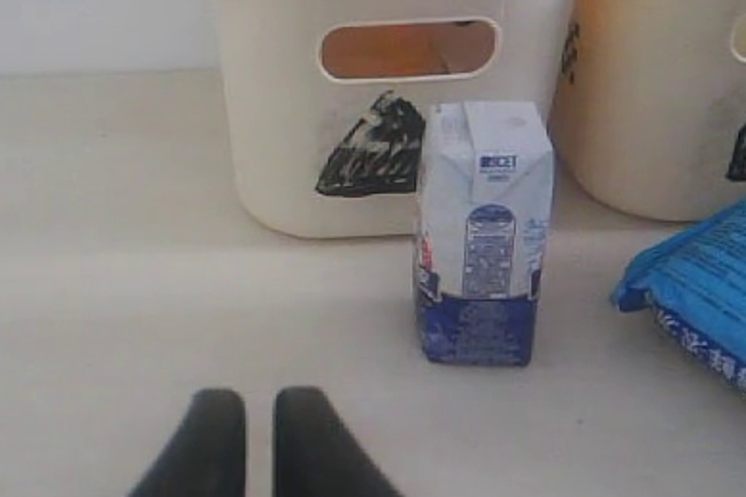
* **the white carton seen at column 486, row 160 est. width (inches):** 1.9
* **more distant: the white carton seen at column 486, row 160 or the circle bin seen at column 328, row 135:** circle bin
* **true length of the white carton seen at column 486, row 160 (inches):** 4.3
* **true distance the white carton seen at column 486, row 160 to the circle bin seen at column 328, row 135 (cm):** 11.3
